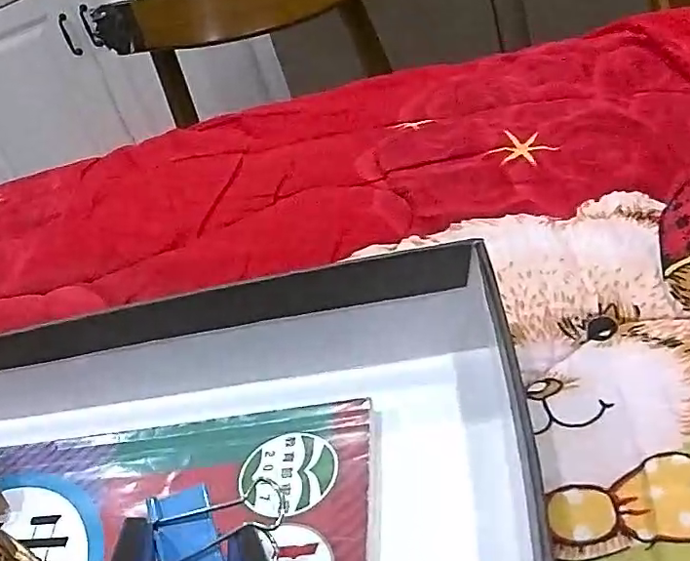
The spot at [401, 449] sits twenty centimetres from the camera.
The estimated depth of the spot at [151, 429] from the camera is twenty-three centimetres.
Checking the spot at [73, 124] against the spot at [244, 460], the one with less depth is the spot at [244, 460].
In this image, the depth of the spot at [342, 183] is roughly thirty-five centimetres.
